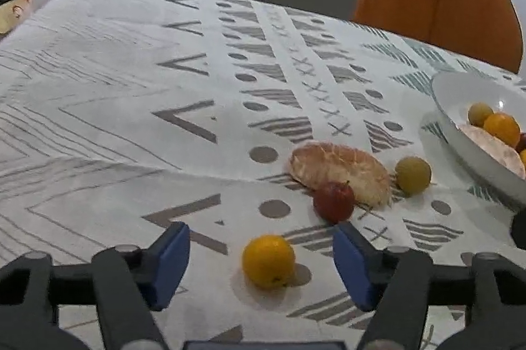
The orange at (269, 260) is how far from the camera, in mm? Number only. 182
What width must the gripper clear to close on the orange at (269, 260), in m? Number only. 0.026
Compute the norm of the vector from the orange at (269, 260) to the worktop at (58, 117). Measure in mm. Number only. 164
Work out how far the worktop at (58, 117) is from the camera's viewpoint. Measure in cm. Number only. 24.4
